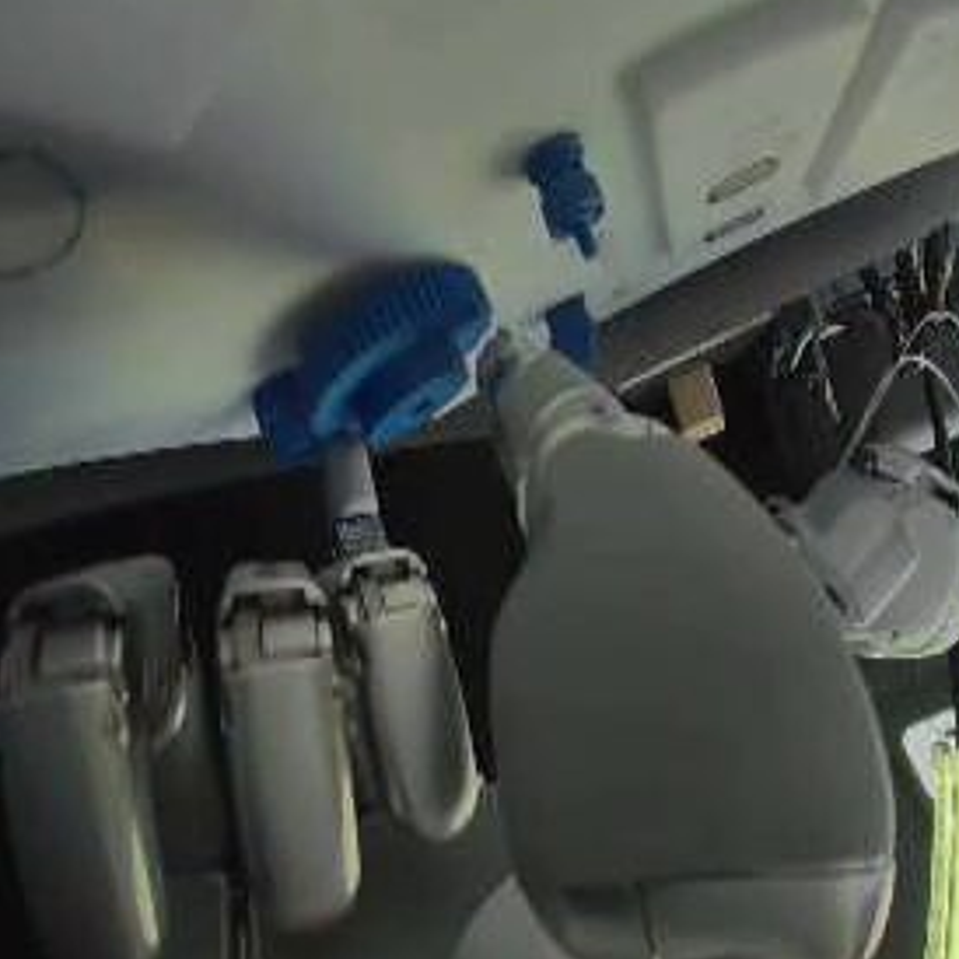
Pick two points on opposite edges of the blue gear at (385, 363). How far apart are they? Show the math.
True span ≈ 7.6 cm
Endpoints: (271, 440), (484, 298)
Apparent span = √((484 - 271)² + (440 - 298)²) = 256 px
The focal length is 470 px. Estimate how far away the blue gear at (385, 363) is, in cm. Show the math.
Depth = focal length × true span / apparent span = 470 × 7.6 / 256 = 14.0 cm
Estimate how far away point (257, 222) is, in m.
0.08
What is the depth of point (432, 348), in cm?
12.5
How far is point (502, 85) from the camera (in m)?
0.07
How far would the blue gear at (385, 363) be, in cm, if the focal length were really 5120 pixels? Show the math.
Depth = focal length × true span / apparent span = 5120 × 7.6 / 256 = 152.0 cm
